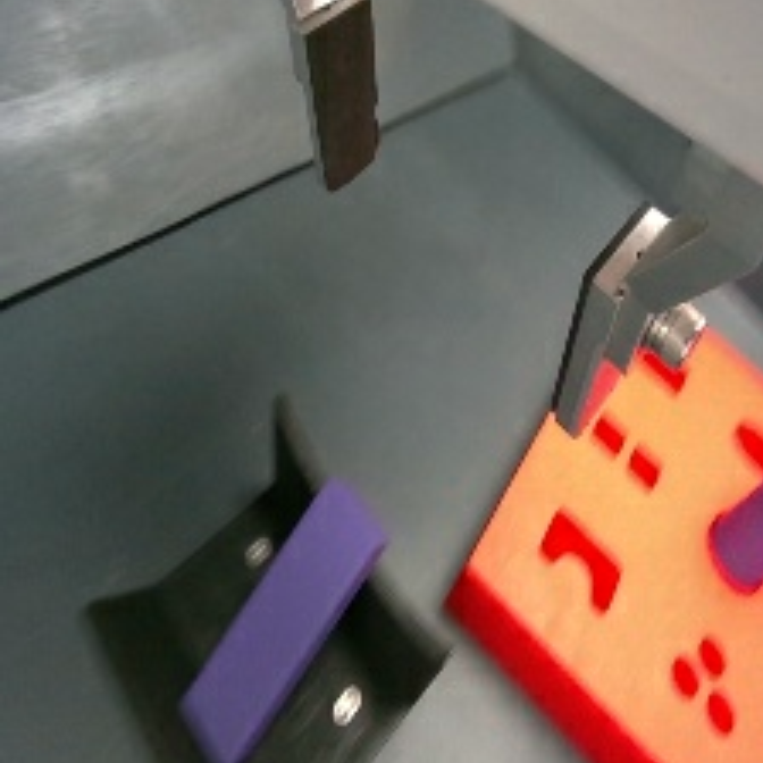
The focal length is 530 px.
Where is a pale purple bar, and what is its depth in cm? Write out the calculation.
Position in the image: (335, 546)
Edge pixels: (247, 607), (315, 652)
Size in pixels = √((315 − 247)² + (652 − 607)²) = 82 px
True size ≈ 3.4 cm
Distance from the camera = focal length × true size / size in pixels = 530 × 3.4 / 82 = 22.0 cm
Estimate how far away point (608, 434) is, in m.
0.334
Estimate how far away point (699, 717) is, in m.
0.258
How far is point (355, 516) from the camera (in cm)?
22.9
